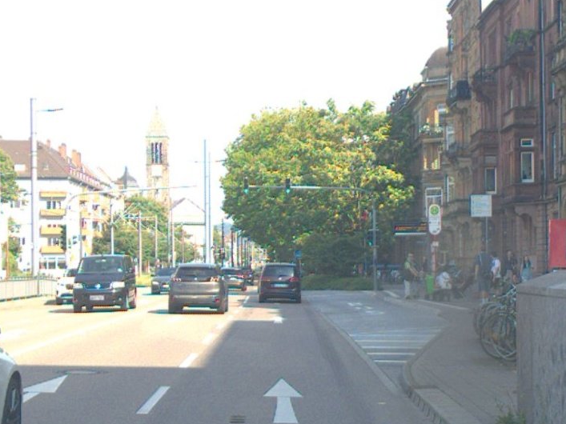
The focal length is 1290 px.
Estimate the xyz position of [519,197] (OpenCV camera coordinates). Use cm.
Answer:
(1174, -69, 6389)

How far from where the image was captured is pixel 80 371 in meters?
19.0

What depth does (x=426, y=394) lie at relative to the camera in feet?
49.0

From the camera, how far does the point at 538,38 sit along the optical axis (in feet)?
207

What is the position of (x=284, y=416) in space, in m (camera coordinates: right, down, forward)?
(0.02, 2.07, 13.63)

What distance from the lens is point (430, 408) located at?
1425cm

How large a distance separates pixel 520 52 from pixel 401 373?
4702cm

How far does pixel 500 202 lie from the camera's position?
7455 centimetres

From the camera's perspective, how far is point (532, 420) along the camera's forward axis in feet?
36.6

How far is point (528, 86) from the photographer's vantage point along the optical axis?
65618 mm

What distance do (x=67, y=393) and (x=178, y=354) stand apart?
23.3 feet

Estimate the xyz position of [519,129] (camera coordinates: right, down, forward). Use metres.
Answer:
(11.76, -3.91, 64.10)

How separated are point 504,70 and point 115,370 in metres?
57.3

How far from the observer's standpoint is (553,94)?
62.2 m

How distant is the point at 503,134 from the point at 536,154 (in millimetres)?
3174

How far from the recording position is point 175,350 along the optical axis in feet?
78.1
